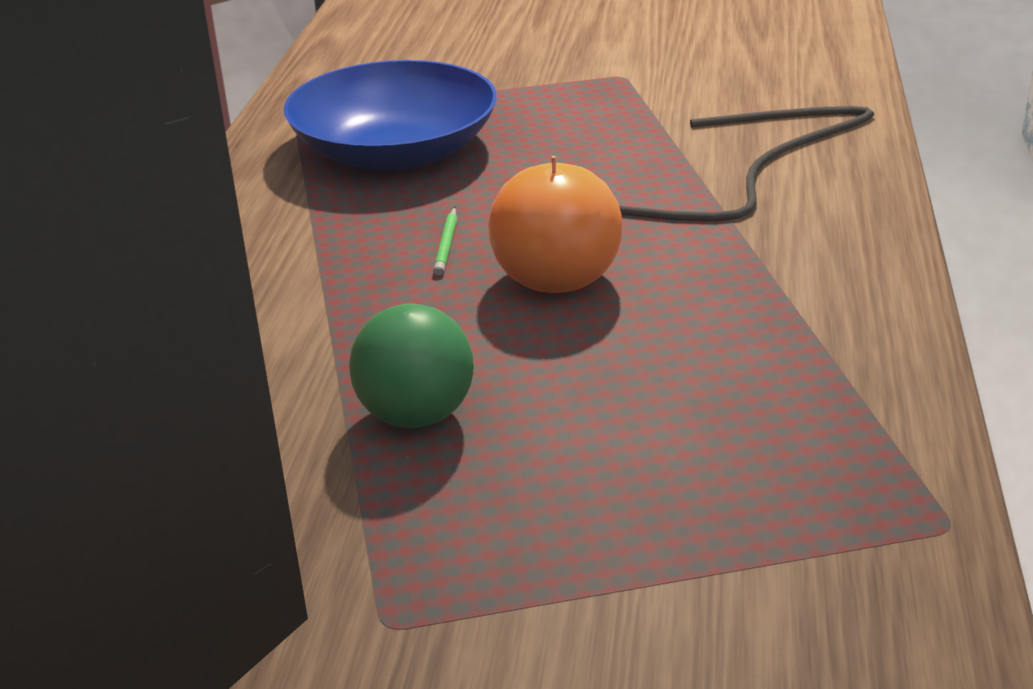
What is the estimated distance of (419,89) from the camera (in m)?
1.07

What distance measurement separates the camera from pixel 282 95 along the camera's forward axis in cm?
112.4

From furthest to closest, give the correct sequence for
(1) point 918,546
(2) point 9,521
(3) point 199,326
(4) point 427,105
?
1. (4) point 427,105
2. (1) point 918,546
3. (3) point 199,326
4. (2) point 9,521

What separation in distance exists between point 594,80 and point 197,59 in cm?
79.5

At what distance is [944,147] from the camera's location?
3023mm

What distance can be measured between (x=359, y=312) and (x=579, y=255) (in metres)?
0.14

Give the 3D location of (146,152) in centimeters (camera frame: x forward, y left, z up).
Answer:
(35.4, 9.8, 5.1)

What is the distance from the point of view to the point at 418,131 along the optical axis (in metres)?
1.04

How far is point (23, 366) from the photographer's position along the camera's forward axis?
1.120 feet

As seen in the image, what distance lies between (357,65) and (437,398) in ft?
1.49

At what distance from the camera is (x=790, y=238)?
891mm

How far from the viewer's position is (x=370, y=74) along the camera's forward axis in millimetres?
1069

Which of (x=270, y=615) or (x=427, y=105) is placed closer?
(x=270, y=615)

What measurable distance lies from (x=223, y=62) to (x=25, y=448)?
3422 mm

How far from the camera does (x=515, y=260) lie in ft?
2.65

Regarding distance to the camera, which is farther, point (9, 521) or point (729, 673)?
point (729, 673)

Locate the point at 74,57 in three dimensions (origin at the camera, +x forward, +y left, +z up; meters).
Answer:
(0.327, 0.108, 0.070)

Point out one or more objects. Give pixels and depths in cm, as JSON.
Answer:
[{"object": "bowl", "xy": [391, 112], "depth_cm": 106.5}]
